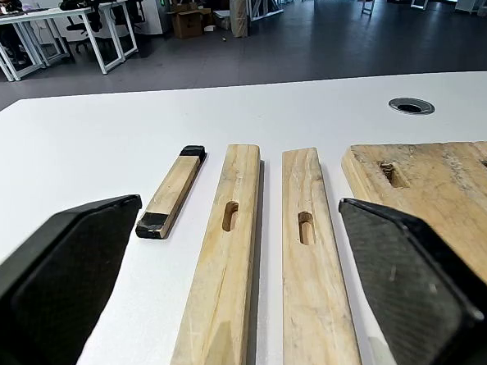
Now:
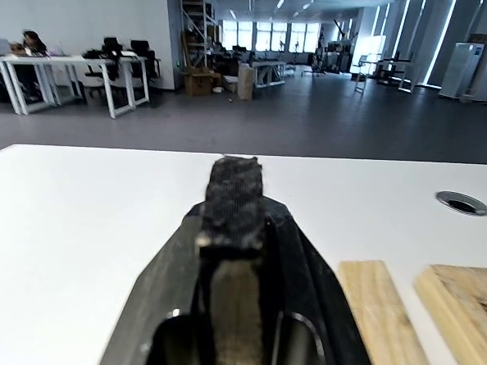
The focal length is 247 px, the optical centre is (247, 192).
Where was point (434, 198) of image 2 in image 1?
[387, 104]
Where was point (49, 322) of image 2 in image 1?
hidden
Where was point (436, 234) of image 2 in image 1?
[377, 132]
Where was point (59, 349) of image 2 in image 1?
hidden
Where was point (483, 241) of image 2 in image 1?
[418, 134]
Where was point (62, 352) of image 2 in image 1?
hidden
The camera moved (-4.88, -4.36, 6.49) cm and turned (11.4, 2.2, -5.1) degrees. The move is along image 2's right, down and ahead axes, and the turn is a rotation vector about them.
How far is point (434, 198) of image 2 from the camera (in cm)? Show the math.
Same point in image 1: (387, 104)
Lens distortion: small
With the camera's turn undone = (387, 104) rotated by (-11.4, -2.2, 5.1) degrees = (374, 169)
Disparity in x = 374 − 434 = -60 px
Pixels from centre = 374 − 247 = 127 px
Depth = (focal length × move right − pixels from centre × move ahead) / disparity = (247 × (-4.88) − 127 × 6.49) / (-60) = (-1205.36 − 824.23) / (-60) = -2029.59 / (-60) = 33.8 cm
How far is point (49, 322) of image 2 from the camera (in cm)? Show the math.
Same point in image 1: hidden, so can't triangulate
Depth ≈ 18.0 cm
